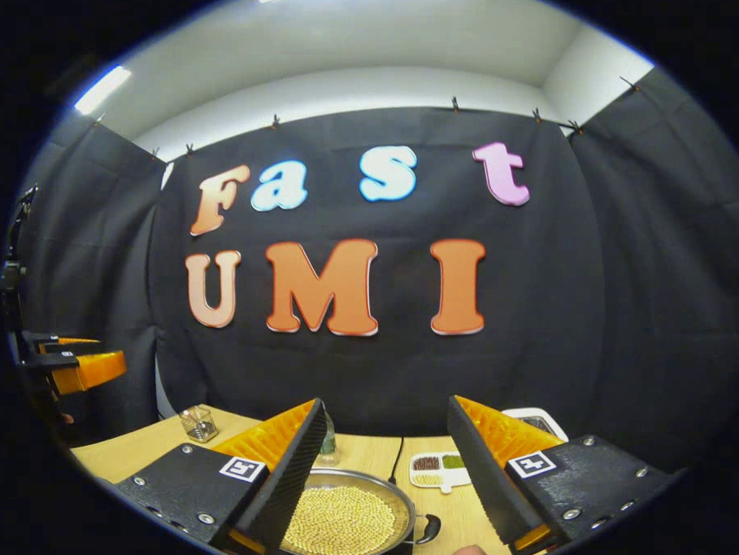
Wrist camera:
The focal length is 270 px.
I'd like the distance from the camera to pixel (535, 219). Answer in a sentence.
I'd estimate 64.6 cm.
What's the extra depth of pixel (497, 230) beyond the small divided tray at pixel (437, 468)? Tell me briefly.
By about 24.2 cm.
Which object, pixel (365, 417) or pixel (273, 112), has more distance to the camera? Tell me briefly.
Pixel (273, 112), I'd say.
